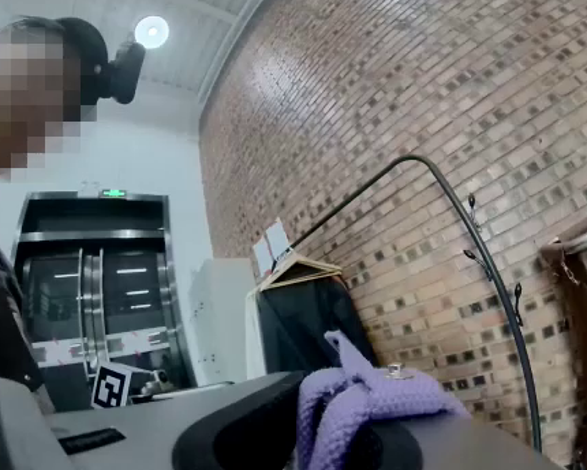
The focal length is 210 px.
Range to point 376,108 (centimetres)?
Looks like 101 cm.
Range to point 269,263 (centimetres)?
Looks like 167 cm.
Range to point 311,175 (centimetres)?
Looks like 136 cm.
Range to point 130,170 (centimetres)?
Looks like 273 cm.
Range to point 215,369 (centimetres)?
Looks like 153 cm.
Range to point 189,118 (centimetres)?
Looks like 392 cm.
